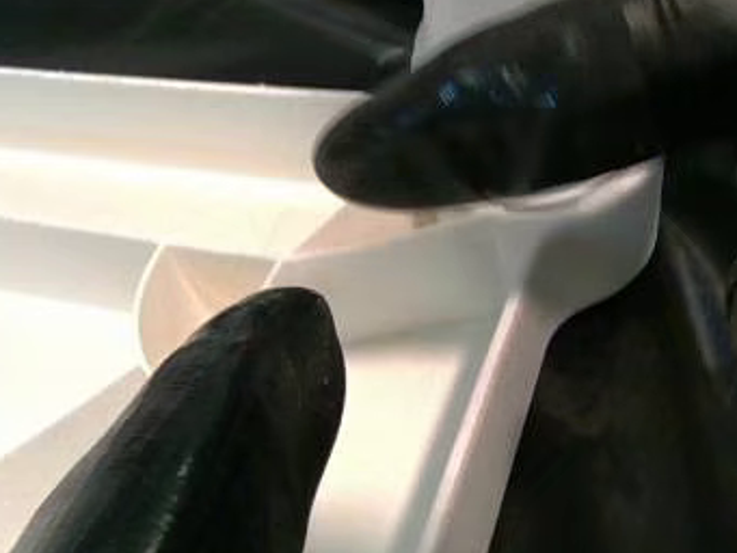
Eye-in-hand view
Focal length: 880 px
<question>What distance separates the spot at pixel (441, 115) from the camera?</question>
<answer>13.1 cm</answer>
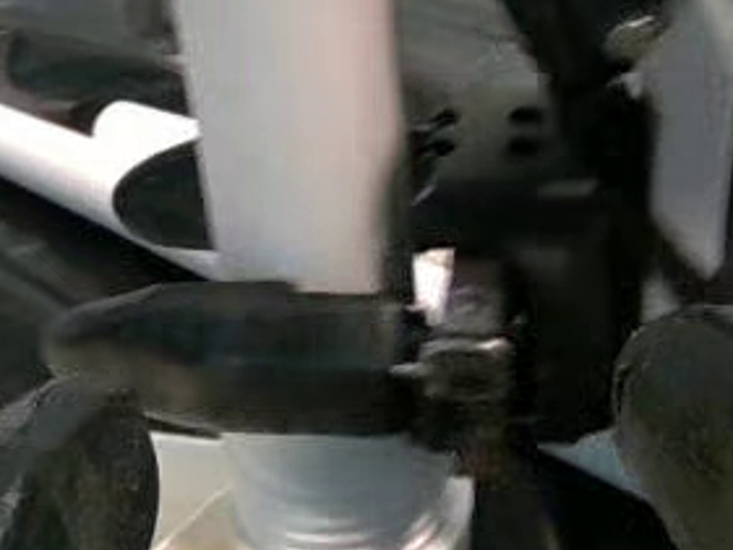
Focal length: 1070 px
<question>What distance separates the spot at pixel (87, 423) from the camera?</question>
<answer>8.7 cm</answer>
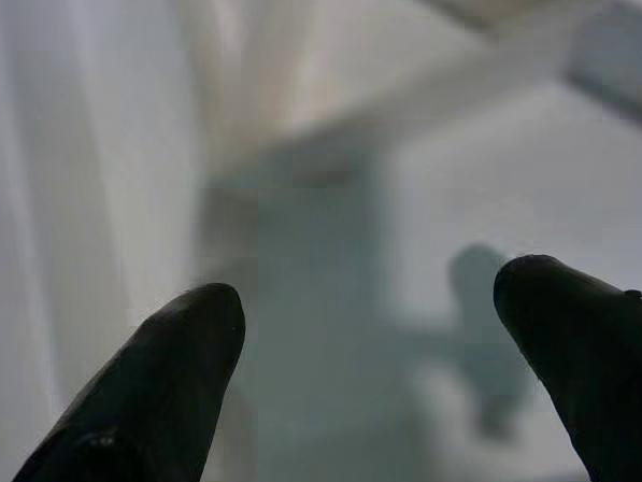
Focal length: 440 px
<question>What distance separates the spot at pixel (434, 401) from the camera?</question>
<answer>11.9 cm</answer>
